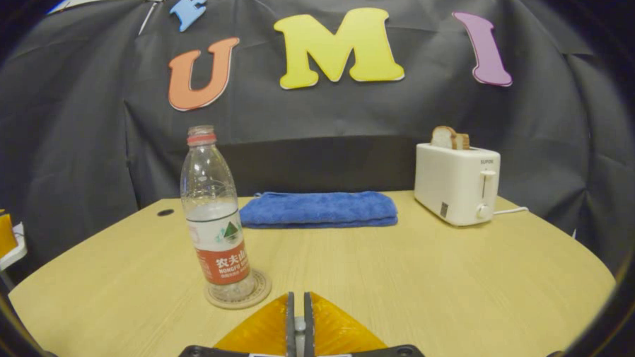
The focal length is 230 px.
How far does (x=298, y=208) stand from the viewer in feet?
1.649

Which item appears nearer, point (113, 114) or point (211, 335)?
point (211, 335)

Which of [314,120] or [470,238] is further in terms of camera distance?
[314,120]

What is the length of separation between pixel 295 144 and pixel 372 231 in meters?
0.417

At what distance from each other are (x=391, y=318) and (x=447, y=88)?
70.2cm

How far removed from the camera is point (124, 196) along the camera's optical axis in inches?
28.76

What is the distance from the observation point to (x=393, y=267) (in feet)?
0.982

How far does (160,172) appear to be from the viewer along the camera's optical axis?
0.821 metres

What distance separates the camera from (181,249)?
0.371m

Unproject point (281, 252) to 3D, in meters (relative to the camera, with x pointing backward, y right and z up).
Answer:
(-0.364, -0.059, -0.138)

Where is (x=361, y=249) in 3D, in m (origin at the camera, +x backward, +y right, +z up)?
(-0.364, 0.075, -0.130)

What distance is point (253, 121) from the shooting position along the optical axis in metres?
0.744

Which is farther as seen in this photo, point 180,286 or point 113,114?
point 113,114

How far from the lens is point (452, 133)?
468 millimetres

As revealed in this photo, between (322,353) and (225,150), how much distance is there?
0.803 meters

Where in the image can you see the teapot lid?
[300, 346]

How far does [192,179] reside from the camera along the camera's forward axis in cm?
20.9

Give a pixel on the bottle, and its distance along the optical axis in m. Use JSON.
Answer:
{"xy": [213, 224], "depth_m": 0.216}

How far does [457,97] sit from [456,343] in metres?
0.710
